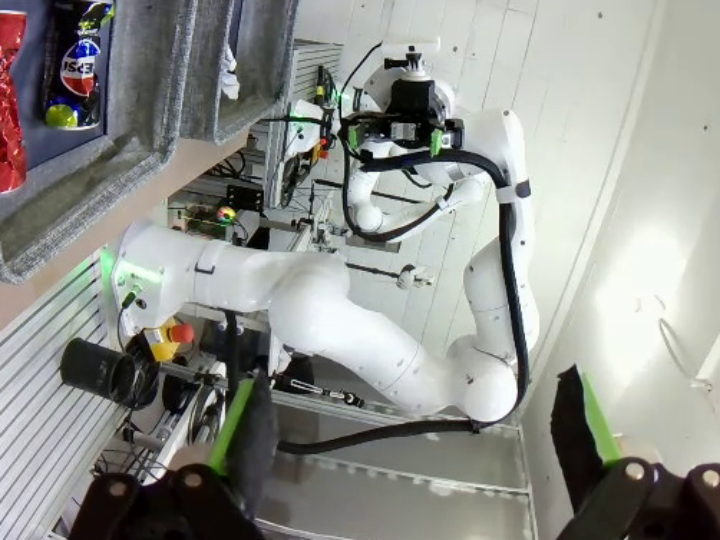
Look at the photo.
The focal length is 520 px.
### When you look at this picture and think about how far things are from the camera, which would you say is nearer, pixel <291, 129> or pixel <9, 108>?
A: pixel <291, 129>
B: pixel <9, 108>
B

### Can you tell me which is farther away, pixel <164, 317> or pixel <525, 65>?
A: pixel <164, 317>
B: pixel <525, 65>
B

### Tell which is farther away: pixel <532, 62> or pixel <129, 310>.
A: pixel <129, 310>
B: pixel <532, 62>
B

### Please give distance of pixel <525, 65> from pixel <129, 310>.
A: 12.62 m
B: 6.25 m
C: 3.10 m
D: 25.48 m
C

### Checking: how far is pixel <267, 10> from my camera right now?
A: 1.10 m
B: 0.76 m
B

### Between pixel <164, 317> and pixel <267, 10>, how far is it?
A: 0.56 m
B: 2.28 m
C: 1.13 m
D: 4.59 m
A

